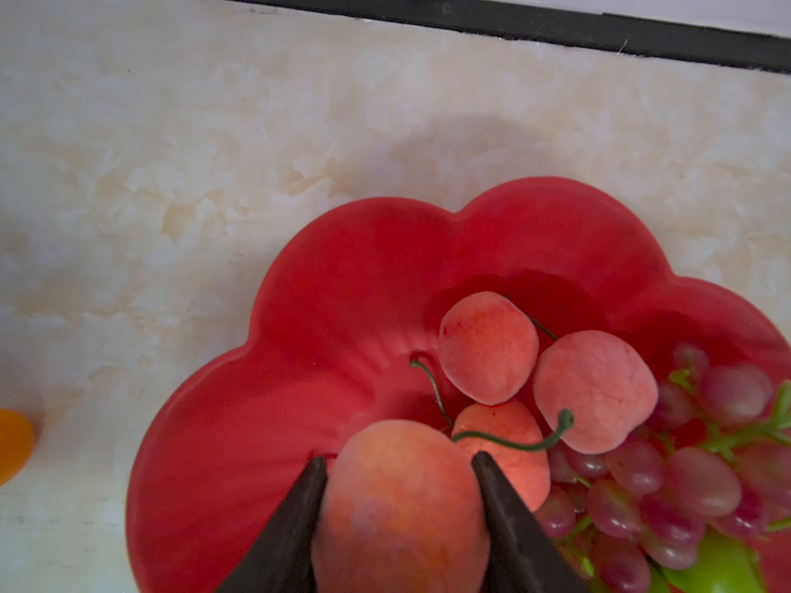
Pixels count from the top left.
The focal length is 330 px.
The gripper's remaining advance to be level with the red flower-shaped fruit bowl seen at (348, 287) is 2 inches.
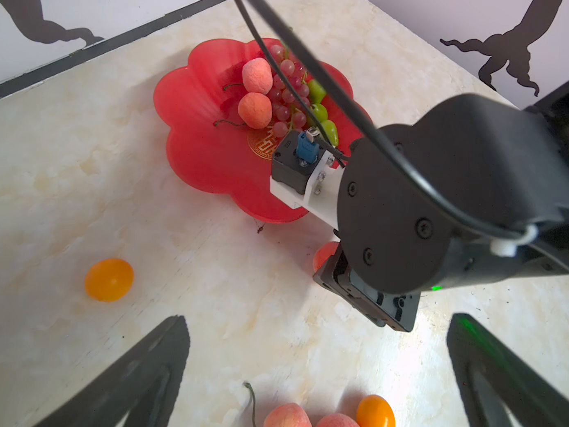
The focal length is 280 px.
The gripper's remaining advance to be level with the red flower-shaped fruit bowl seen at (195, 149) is 9 inches.
